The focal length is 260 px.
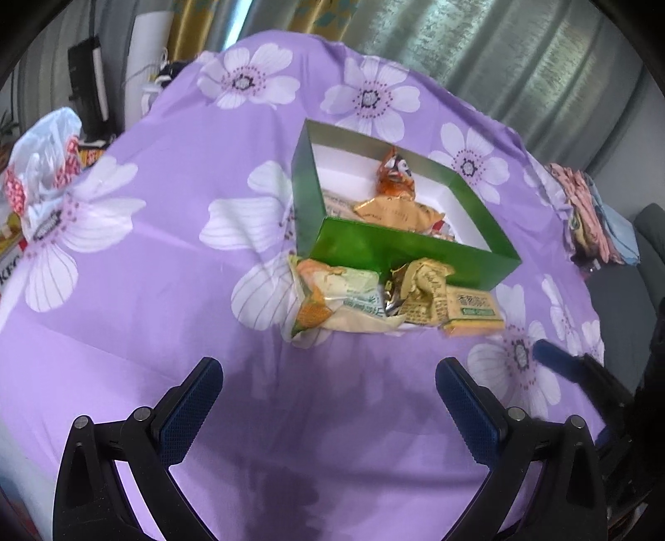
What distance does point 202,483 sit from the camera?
9.8 cm

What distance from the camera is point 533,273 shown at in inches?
16.45

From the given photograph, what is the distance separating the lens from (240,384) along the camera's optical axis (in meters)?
0.146

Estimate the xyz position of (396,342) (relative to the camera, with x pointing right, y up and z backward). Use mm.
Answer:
(57, -49, -210)

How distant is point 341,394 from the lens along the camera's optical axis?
16.6 centimetres

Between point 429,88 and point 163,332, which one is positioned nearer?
point 163,332

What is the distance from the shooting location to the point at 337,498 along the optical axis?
0.118 metres

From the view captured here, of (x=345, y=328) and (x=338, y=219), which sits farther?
(x=345, y=328)

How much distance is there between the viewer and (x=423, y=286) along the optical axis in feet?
0.642

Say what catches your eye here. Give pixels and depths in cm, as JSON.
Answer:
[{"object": "green box", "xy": [416, 250], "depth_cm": 20.7}, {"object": "orange packet", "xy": [395, 179], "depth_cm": 28.9}, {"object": "gold wrapper", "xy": [420, 291], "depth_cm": 20.0}, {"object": "purple cloth", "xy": [166, 258], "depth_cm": 17.6}, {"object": "green-and-orange packet", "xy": [333, 300], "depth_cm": 17.3}]

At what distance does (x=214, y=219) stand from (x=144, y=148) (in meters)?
0.184

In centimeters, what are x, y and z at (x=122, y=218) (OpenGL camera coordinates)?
(-19.3, 6.1, -17.4)

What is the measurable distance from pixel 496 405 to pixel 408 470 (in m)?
0.119

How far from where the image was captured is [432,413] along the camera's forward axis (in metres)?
0.178

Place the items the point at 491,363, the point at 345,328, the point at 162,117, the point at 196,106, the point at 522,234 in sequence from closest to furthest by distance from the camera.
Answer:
the point at 345,328 → the point at 491,363 → the point at 162,117 → the point at 196,106 → the point at 522,234

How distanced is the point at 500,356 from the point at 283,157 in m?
0.369

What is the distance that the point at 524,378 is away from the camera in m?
0.237

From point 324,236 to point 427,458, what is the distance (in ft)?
0.609
